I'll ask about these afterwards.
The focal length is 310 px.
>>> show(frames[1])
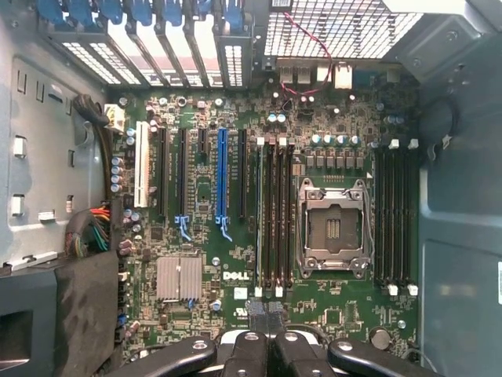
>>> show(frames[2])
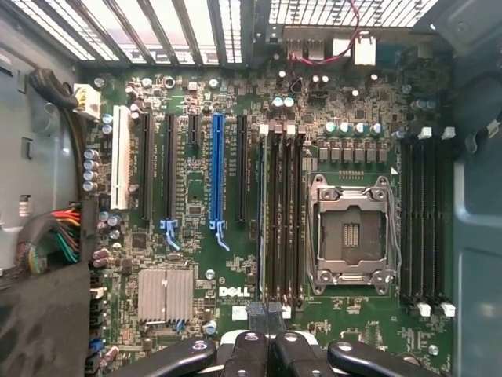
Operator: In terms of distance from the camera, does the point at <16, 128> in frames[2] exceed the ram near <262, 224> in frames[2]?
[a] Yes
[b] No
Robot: [b] No
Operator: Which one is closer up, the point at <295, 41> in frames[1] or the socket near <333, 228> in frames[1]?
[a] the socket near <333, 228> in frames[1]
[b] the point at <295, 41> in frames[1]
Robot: [b] the point at <295, 41> in frames[1]
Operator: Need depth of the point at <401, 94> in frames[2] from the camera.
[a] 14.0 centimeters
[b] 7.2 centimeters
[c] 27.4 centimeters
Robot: [c] 27.4 centimeters
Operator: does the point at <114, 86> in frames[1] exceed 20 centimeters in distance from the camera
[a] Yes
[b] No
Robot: [a] Yes
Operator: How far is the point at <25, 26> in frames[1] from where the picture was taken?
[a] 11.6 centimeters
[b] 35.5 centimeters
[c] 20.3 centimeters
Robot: [c] 20.3 centimeters
